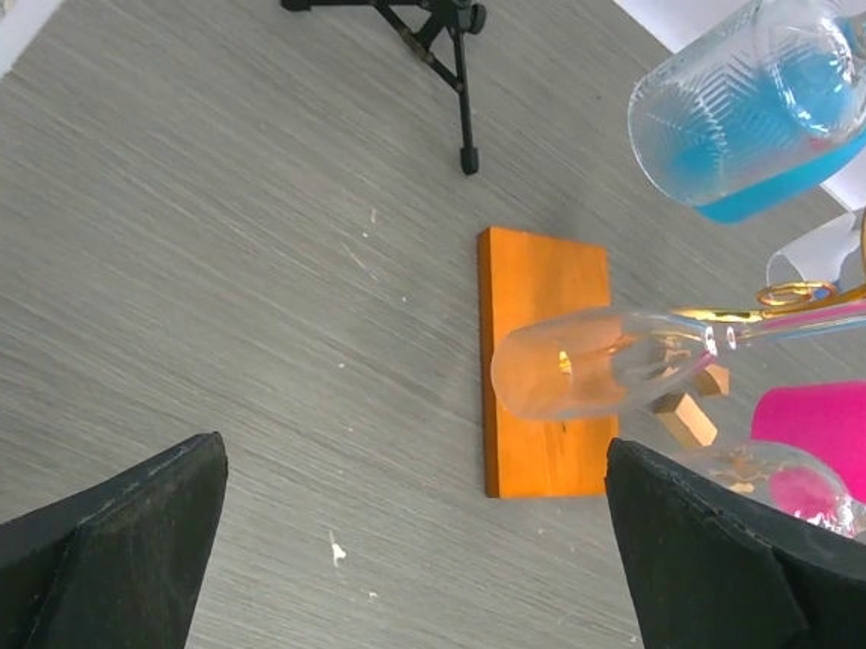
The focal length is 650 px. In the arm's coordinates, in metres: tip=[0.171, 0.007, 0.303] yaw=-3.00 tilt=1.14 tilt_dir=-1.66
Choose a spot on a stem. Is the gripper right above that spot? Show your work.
Stem: pixel (850, 316)
Where the gripper would land: (208, 481)
Gap right in the picture: about 0.144 m
Gap up in the picture: about 0.043 m
Picture right, in the arm's axes = (cos(yaw), sin(yaw)) = (cos(-3.00), sin(-3.00)) = (-0.990, -0.141)
Picture up, in the arm's axes = (-sin(yaw), cos(yaw)) = (0.141, -0.990)
Move = gap right * picture right + gap up * picture up = 0.144 * (-0.990, -0.141) + 0.043 * (0.141, -0.990) = (-0.136, -0.063) m
Goal = tip + move = (0.171, 0.007) + (-0.136, -0.063) = (0.035, -0.056) m
Length of the move = sqrt((-0.136)^2 + (-0.063)^2) = 0.150 m
Lined up (within 0.02 m)? 0.150 >= 0.02, so no
